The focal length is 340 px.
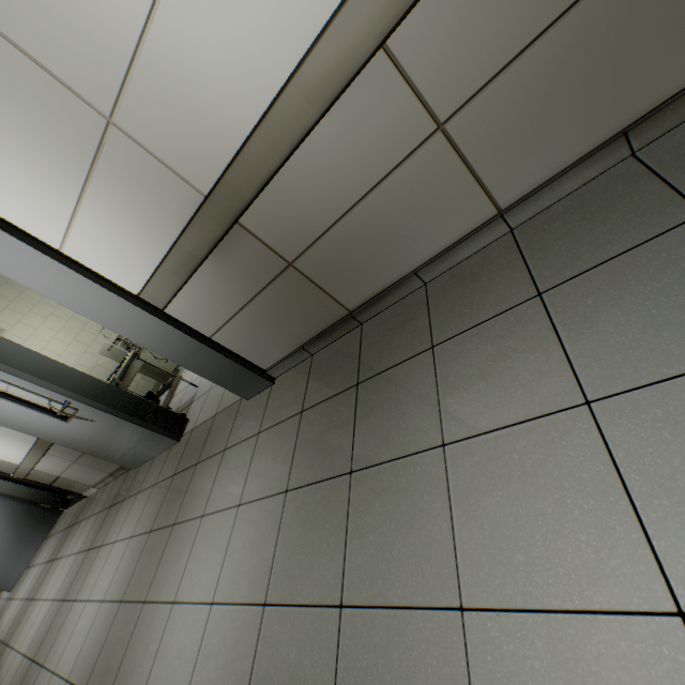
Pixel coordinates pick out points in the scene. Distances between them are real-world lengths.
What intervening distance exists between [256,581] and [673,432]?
178cm

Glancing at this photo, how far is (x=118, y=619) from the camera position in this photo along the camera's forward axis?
2.59 meters

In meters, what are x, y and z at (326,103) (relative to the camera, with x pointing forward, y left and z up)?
(1.33, 0.06, 0.93)

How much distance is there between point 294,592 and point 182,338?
1740mm

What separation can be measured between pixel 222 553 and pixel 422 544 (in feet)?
4.67

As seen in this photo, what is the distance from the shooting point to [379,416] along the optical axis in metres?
1.66

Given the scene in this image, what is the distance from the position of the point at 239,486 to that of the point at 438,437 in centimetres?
156

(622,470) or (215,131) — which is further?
(215,131)

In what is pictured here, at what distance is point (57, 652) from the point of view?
10.4 feet

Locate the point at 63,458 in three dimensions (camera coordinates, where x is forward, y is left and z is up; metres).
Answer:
(4.79, 3.90, -1.62)

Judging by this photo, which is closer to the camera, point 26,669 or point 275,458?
point 275,458

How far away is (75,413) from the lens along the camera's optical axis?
3.48 metres

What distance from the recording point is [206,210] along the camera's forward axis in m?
1.71

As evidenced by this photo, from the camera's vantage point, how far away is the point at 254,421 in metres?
2.68

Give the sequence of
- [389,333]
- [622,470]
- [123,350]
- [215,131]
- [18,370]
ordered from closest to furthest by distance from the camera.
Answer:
[622,470]
[215,131]
[389,333]
[18,370]
[123,350]

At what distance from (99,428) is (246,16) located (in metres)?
4.01

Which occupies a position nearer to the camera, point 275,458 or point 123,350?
point 275,458

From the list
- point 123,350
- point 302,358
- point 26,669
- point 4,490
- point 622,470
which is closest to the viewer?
point 622,470

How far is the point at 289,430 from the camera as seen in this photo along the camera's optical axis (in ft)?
7.26

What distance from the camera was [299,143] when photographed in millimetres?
1445

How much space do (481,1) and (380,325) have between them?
1.41m

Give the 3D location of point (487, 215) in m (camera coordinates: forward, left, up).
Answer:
(1.65, -0.70, 0.61)

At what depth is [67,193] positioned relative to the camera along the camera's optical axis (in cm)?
176
